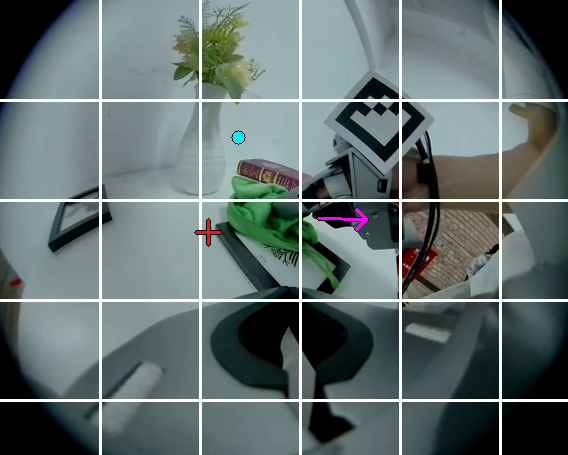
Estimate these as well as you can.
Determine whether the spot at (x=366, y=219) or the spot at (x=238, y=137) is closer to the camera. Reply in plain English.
I'd say the spot at (x=366, y=219).
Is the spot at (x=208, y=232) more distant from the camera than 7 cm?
yes
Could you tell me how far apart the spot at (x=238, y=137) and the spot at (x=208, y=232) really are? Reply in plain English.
That's roughly 45.4 cm.
